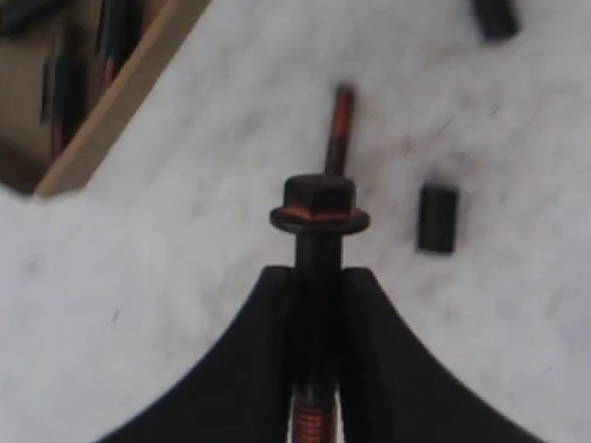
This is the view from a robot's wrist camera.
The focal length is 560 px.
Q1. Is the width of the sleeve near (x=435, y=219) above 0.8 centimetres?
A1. Yes.

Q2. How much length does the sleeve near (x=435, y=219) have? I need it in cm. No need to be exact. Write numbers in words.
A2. Three centimetres.

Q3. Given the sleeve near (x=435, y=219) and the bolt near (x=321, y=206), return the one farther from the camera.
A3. The sleeve.

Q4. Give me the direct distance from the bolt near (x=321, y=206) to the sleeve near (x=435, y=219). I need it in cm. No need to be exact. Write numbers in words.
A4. Seventeen centimetres.

